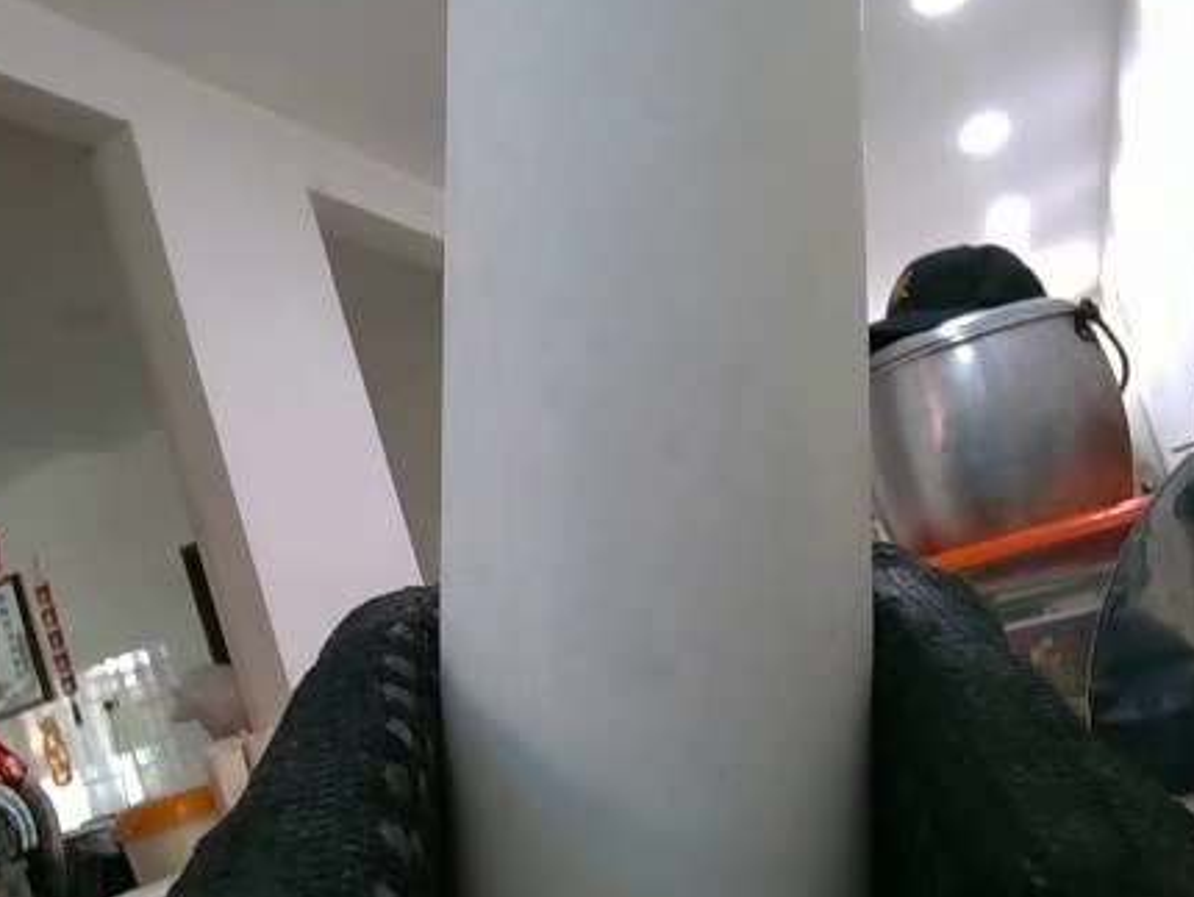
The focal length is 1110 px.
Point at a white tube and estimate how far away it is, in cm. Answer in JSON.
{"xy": [656, 365], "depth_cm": 6.8}
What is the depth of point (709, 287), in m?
0.068
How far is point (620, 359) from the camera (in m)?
0.069
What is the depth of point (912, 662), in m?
0.072
